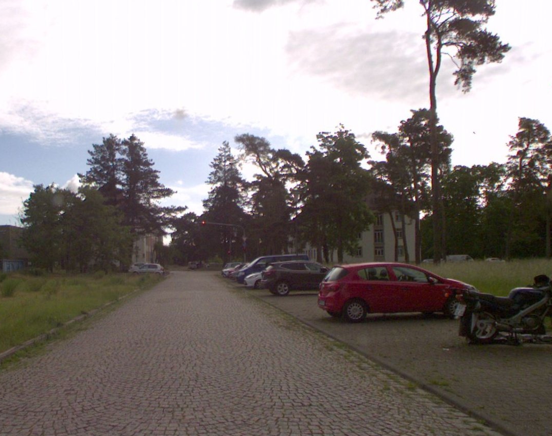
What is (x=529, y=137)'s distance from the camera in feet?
276

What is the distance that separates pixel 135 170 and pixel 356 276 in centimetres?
6819

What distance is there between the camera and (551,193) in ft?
251

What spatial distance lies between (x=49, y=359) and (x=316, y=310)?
9.95 meters

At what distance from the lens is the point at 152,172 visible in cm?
7667

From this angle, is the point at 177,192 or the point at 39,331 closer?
the point at 39,331

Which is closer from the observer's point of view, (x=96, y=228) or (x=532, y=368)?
(x=532, y=368)

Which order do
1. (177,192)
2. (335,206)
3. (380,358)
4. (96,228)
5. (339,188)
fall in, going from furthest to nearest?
(177,192), (339,188), (335,206), (96,228), (380,358)

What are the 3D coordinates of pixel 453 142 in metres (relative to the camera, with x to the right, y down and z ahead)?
(18.64, -7.99, 61.26)

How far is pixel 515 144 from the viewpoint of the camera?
82386mm

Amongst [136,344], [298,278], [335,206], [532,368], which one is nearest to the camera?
[532,368]

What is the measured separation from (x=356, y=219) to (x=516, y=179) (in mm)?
28987

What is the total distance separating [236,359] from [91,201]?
45986 mm

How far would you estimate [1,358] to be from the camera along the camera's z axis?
24.9 ft

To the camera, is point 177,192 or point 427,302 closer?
point 427,302

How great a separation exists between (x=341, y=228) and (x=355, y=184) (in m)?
5.93

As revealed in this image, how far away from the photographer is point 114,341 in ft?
32.7

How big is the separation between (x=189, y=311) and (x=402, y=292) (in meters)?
6.31

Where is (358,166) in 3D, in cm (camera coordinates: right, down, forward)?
(980, -645, 6863)

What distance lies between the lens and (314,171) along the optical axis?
2364 inches

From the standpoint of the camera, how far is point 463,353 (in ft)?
28.9

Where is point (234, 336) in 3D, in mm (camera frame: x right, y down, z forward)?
(-899, 2384, 10111)

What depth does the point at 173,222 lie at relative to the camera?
73.5 metres
